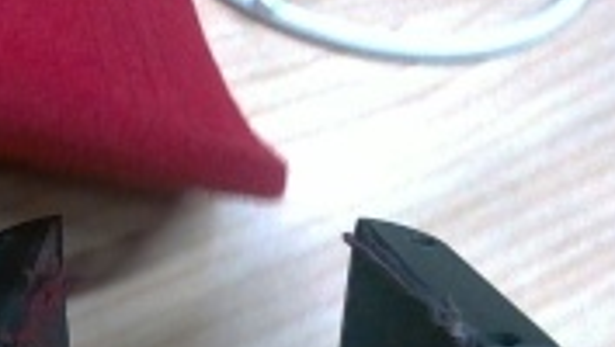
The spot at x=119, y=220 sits fifteen centimetres from the camera.
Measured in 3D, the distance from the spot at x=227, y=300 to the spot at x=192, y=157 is four centimetres.
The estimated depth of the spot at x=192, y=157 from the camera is eleven centimetres.
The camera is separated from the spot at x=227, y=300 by fourteen centimetres.
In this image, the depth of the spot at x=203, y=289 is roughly fourteen centimetres.
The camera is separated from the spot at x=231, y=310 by fourteen centimetres.
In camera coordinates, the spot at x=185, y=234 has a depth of fifteen centimetres.
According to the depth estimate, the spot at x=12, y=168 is fifteen centimetres from the camera.
